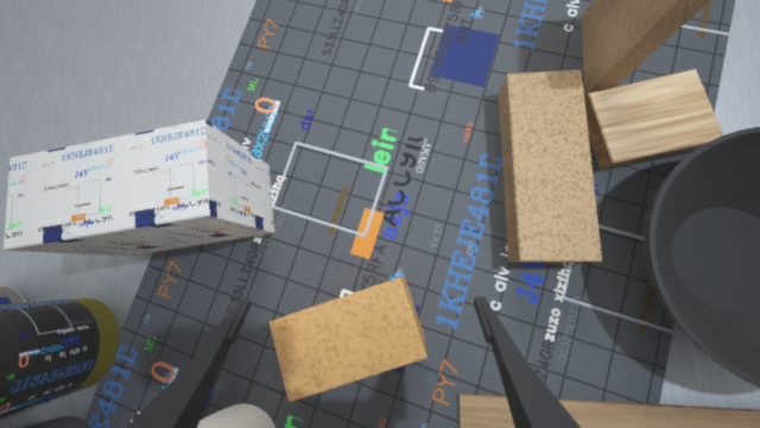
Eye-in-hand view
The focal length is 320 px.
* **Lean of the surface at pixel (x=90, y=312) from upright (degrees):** 1
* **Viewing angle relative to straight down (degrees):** 12
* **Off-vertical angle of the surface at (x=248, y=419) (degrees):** 7
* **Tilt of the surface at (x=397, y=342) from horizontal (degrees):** 0
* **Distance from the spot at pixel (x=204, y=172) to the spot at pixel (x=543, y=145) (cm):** 20
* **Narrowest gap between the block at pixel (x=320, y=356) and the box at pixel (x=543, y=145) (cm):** 7
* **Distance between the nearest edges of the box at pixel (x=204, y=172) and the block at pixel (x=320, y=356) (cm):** 6
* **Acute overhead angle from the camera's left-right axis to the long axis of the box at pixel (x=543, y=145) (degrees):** 90
